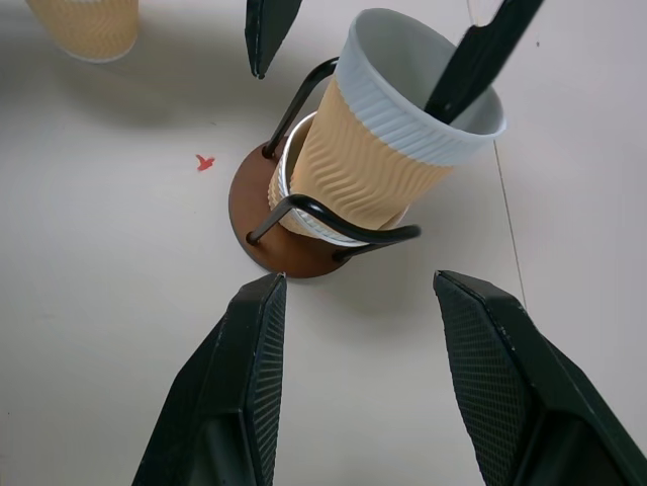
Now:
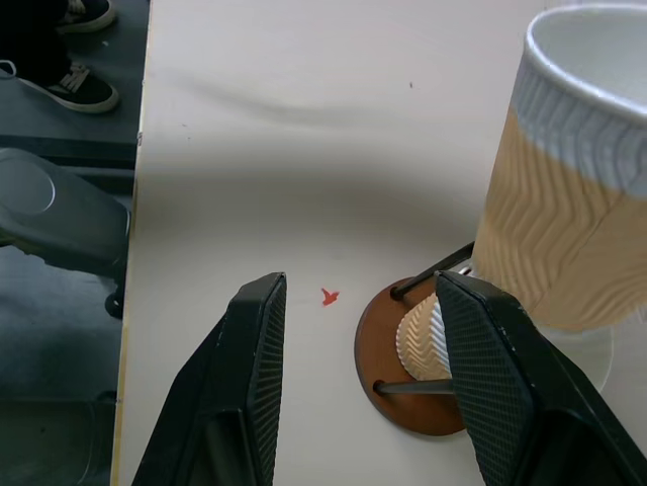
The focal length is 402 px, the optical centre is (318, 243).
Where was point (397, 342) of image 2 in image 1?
[269, 196]
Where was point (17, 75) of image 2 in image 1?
out of view
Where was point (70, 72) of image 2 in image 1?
out of view
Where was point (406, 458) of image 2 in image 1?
hidden
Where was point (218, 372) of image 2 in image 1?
on the gripper
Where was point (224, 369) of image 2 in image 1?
on the gripper
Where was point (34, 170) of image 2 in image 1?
out of view
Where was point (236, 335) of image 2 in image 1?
on the gripper
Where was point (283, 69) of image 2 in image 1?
out of view
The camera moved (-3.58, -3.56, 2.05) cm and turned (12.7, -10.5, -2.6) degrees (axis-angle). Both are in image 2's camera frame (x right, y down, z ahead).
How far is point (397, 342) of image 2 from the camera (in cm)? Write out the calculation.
In image 1: (269, 196)
Lens distortion: small
Without the rotation = (269, 196) rotated by (-12.7, 10.5, 2.6) degrees = (343, 285)
Disparity in y = 285 − 342 = -57 px
Pixels from centre = 285 − 243 = 42 px
Depth = (focal length × move down − pixels from centre × move ahead) ÷ disparity = (402 × (-3.56) − 42 × 2.05) ÷ (-57) = (-1431.12 − 86.1) ÷ (-57) = -1517.22 ÷ (-57) = 26.6 cm
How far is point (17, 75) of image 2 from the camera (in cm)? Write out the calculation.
In image 1: out of view, so can't triangulate
Depth by eye ≈ 90.6 cm
